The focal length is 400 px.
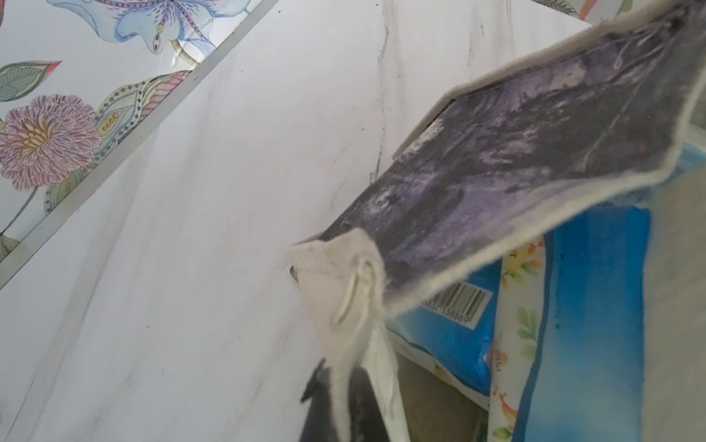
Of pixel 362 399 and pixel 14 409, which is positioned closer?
pixel 362 399

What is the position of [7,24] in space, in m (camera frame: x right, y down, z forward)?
(-0.264, -0.140, 0.285)

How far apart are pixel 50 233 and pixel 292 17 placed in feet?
1.051

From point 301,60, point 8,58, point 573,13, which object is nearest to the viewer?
point 8,58

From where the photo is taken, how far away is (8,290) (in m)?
0.341

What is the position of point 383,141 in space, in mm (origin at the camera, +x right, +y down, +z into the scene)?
(29, -74, 387)

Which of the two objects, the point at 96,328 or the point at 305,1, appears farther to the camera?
the point at 305,1

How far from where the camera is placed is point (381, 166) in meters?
0.378

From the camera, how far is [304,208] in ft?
1.195

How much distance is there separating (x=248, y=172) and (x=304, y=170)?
0.174 feet

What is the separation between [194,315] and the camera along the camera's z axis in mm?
333

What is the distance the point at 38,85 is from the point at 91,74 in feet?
0.149

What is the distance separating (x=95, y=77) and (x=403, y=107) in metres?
0.300

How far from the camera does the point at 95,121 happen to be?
0.385 m

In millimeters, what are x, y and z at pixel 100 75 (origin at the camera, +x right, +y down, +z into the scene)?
(-243, -132, 367)

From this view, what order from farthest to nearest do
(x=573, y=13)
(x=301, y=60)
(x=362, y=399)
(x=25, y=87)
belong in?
1. (x=573, y=13)
2. (x=301, y=60)
3. (x=25, y=87)
4. (x=362, y=399)

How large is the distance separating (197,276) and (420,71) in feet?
0.954

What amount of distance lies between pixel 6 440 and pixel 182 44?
35.8 centimetres

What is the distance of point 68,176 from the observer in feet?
1.271

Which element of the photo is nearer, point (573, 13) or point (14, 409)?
point (14, 409)

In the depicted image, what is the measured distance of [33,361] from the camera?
1.057ft

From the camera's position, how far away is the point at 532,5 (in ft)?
1.468

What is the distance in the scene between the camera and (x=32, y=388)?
1.036 feet
